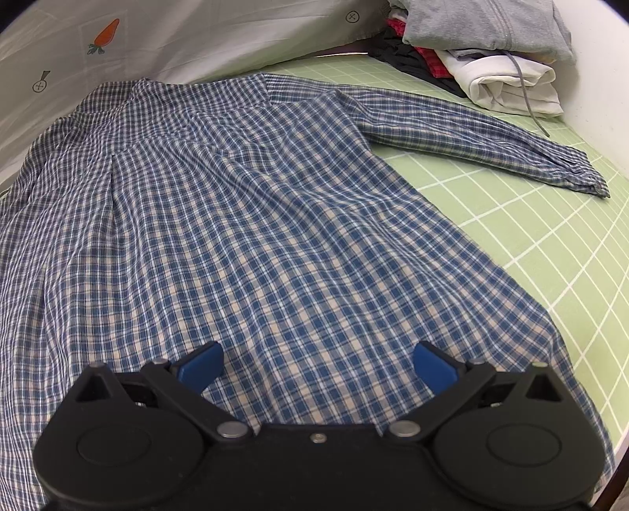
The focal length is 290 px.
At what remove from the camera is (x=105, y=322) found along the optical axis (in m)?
0.151

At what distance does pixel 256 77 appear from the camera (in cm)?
32.8

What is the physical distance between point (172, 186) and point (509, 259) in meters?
0.286

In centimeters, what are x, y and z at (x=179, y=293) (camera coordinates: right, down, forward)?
(-8.8, 1.3, 16.6)

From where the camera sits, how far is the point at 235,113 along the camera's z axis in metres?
0.296

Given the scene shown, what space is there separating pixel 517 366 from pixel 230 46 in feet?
1.734

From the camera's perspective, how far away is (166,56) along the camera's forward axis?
30.6 centimetres

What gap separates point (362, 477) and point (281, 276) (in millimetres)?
136

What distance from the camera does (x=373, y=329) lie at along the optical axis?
15.1 centimetres

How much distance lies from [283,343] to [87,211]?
22.9cm

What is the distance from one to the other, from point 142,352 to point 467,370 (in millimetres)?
166

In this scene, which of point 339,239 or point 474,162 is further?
point 474,162

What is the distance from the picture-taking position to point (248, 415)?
130 millimetres

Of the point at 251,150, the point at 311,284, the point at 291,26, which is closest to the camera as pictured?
the point at 311,284

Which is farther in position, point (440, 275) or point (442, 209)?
point (442, 209)

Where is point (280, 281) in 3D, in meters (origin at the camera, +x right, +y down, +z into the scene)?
(-0.024, 0.005, 0.169)

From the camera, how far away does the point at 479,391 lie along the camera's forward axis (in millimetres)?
70

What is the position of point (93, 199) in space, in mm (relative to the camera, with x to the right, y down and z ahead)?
(-223, -72, 215)

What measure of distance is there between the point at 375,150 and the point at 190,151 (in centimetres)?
17.4

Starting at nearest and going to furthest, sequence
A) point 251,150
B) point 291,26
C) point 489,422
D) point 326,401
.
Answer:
point 489,422, point 326,401, point 251,150, point 291,26

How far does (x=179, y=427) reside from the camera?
52mm

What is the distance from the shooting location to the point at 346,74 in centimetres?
38.1

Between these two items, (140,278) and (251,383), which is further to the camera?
(140,278)
